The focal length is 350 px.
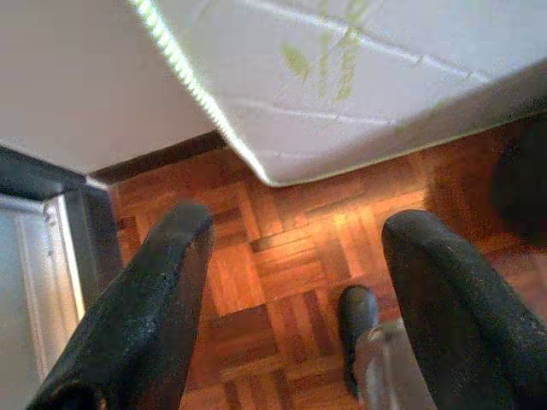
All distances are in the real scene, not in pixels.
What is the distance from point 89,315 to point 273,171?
486mm

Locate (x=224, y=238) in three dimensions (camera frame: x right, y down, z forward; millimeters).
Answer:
(-104, 68, 700)

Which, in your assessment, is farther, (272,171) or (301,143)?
(272,171)

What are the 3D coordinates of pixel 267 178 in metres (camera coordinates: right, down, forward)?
(-0.014, -0.044, 0.580)

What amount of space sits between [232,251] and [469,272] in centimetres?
64.4

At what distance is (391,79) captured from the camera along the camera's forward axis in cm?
33.1

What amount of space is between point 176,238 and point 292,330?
628 mm

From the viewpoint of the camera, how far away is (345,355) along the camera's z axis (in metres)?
0.628

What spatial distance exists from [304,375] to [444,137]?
1.677ft

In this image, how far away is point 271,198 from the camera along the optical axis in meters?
0.694

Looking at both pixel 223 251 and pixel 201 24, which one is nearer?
pixel 201 24

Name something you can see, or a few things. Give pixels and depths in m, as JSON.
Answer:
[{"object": "parquet floor", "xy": [282, 257], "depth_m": 0.678}]

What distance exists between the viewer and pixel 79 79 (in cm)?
40.1

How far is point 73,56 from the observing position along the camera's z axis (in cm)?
36.1

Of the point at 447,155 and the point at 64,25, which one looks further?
the point at 447,155

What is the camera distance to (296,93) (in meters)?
0.302

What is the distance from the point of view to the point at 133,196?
743 millimetres

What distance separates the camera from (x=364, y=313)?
24.19 inches
